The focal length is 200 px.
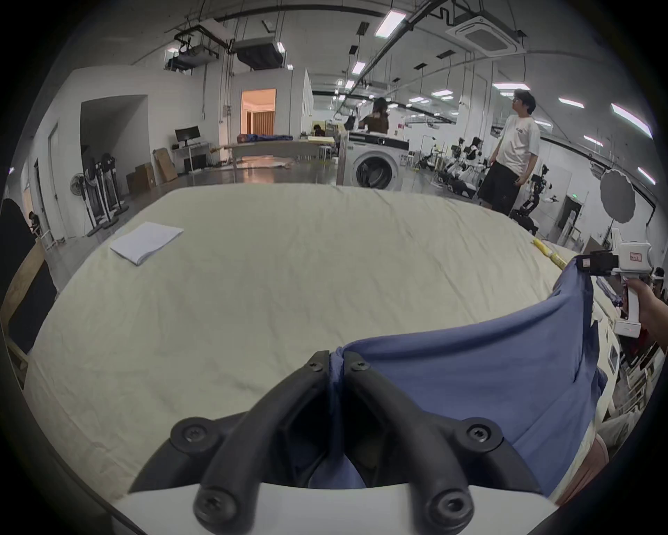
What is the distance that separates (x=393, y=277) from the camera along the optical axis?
0.343 m

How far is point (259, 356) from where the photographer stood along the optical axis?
204mm

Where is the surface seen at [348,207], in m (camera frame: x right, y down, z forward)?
(0.044, -0.190, 0.597)

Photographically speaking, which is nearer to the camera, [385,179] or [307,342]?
[307,342]

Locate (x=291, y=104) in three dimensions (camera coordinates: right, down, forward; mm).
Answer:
(-1296, -4895, 4504)

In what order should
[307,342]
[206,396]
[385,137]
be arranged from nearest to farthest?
[206,396] < [307,342] < [385,137]

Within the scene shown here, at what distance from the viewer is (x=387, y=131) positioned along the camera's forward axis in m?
1.713

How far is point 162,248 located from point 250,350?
1.119 ft

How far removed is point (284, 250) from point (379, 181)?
5.877 feet

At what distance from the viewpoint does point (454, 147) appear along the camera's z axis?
4350mm

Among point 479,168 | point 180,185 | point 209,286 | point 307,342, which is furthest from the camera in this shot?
point 479,168

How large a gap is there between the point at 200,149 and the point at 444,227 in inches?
246.74

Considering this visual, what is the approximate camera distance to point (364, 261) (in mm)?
373

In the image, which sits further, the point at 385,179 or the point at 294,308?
the point at 385,179

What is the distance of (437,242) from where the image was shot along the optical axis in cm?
47.5

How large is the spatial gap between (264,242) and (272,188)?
417 mm

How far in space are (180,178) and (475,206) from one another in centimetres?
552.5

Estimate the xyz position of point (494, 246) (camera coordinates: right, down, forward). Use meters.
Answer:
(0.534, -0.072, 0.516)

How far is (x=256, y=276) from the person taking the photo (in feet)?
1.005

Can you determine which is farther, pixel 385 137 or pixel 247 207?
pixel 385 137

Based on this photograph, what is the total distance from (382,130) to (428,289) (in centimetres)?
200.2

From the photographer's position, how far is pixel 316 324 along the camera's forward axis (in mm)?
251

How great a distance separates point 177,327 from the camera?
0.206 m
